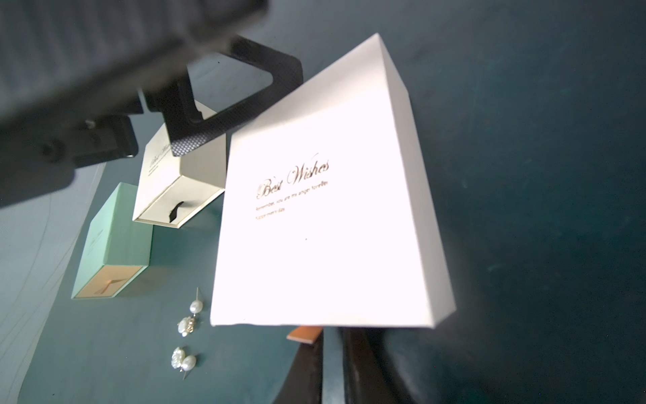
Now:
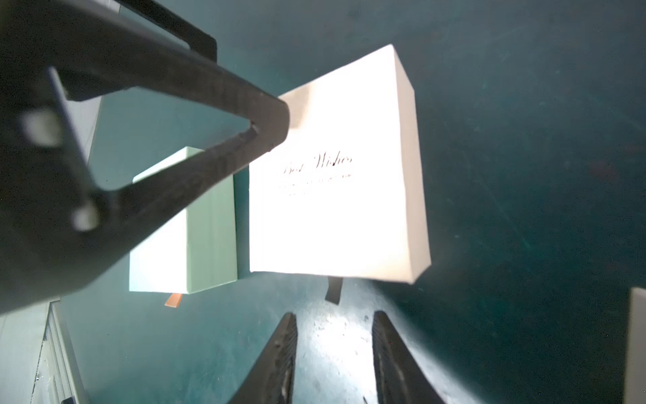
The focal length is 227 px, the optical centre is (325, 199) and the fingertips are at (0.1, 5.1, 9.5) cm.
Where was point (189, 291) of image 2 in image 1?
[106, 263]
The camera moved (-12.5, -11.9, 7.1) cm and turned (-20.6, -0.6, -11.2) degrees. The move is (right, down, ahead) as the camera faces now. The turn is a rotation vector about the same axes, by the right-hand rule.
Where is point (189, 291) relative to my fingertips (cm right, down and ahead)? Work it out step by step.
Match in image 1: (106, 263)
Lens distortion: small
Without the rotation = (106, 263) rotated by (20.6, 0.6, 11.2) degrees = (111, 137)
Disparity in y = 137 − 291 = -154 px
Pixels from centre = 137 − 199 = -62 px
Depth = (focal length × move down − pixels from centre × move ahead) / disparity = (227 × (-11.9) − (-62) × 7.1) / (-154) = (-2701.3 − (-440.2)) / (-154) = -2261.1 / (-154) = 14.7 cm
Right of the camera ≈ -8.8 cm
Down from the camera ≈ 5.6 cm
Offset = (right, down, depth) − fingertips = (-8.8, 5.6, 14.7) − (0.1, 5.1, 9.5) = (-8.9, 0.5, 5.2) cm
Between the fingers? no
